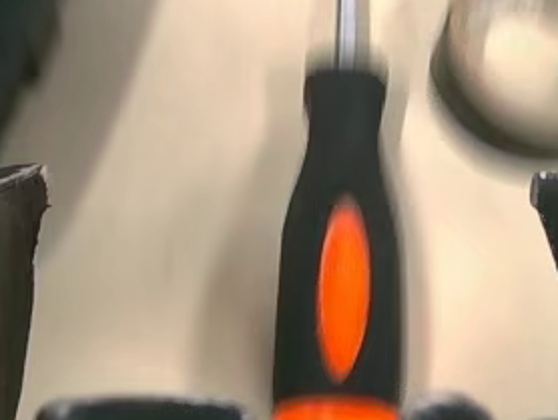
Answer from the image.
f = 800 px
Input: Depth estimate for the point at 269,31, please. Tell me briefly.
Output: Estimated at 187mm.
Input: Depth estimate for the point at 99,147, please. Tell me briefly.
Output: Estimated at 173mm.
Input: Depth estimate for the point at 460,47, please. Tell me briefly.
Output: Estimated at 182mm.
